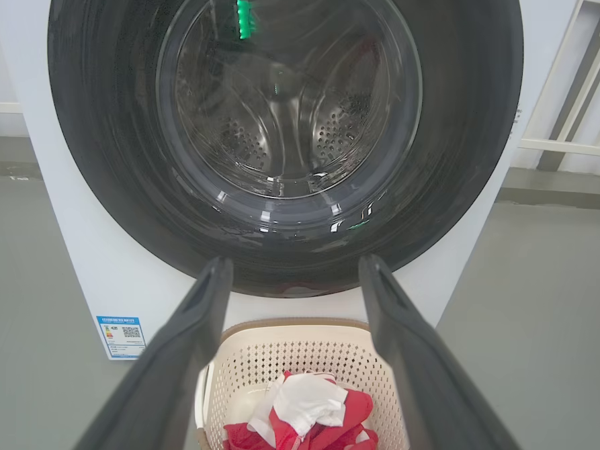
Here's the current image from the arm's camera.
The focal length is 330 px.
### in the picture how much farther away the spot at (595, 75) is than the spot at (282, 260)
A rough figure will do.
729 mm

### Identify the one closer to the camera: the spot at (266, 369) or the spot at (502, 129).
the spot at (502, 129)

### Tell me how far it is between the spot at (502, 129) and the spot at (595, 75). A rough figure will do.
1272 mm

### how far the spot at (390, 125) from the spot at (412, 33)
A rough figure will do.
102 mm

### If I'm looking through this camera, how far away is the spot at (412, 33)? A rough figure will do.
355 mm

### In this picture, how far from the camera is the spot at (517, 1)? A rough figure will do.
304 mm

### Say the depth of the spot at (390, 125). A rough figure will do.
418 mm

